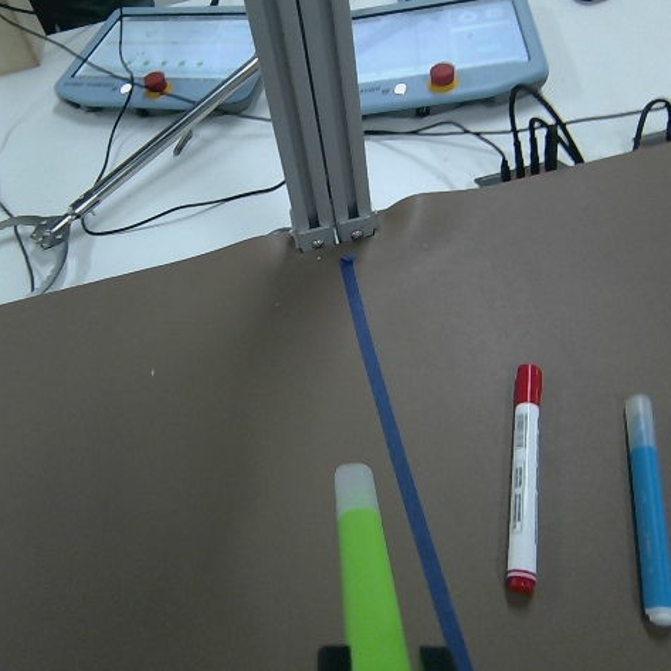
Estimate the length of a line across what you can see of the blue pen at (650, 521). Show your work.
Actual span ~ 13.9 cm
Endpoints: (636, 396), (662, 626)
Span in pixels = sqrt((662 - 636)**2 + (626 - 396)**2) = 231 px
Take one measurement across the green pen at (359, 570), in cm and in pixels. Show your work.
Actual span ~ 1.4 cm
Endpoints: (342, 574), (388, 565)
Span in pixels = sqrt((388 - 342)**2 + (574 - 565)**2) = 47 px
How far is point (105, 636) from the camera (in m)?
0.377
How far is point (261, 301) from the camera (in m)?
0.519
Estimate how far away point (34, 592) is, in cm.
39.8
